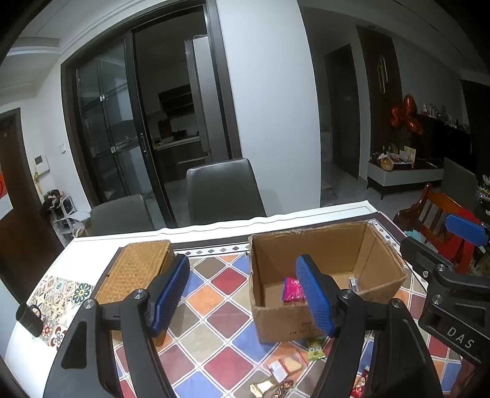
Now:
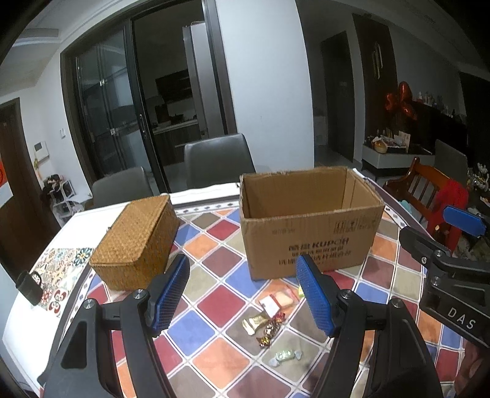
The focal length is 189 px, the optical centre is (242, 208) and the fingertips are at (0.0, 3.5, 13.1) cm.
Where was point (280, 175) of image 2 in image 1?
[293, 234]
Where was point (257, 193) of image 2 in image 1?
[267, 253]
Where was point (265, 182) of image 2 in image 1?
[277, 242]
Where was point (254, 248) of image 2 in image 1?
[265, 325]
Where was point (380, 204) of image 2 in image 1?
[403, 276]
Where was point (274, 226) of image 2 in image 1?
[288, 312]
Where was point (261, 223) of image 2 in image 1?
[275, 311]
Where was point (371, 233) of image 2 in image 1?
[389, 297]
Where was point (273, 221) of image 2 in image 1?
[288, 308]
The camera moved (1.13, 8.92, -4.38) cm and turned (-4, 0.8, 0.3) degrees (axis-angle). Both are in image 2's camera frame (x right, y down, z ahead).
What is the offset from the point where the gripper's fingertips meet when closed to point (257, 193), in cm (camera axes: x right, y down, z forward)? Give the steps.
Same point in image 1: (267, 253)
Lens distortion: small
Corrected for the turn = (267, 253) rotated by (4, -0.8, -0.3) degrees = (264, 239)
Shift in y = 239 - 193 = 46 px
Pixels from centre = 239 - 208 = 31 px
Depth = (focal length * move down - pixels from centre * move ahead) / shift = (189 * 8.92 - 31 * (-4.38)) / 46 = (1685.88 - (-135.78)) / 46 = 1821.66 / 46 = 39.6 cm
Right of the camera = (x - centre x) * depth / focal length = (257 - 242) * 39.6 / 189 = 3.1 cm
Down from the camera = (y - centre y) * depth / focal length = (193 - 208) * 39.6 / 189 = -3.1 cm
Offset = (right, down, depth) - fingertips = (3.1, -3.1, 39.6) - (0.0, 3.5, 13.1) = (3.1, -6.6, 26.5) cm
Between the fingers? no
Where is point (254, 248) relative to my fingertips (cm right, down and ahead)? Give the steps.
Same point in image 1: (265, 325)
Lens distortion: too large to triangulate
Depth by eye ≈ 28.1 cm
Right of the camera ≈ 1.8 cm
Down from the camera ≈ 6.1 cm
Offset = (right, down, depth) - fingertips = (1.8, 6.1, 28.1) - (0.0, 3.5, 13.1) = (1.8, 2.6, 15.0) cm
Between the fingers? no
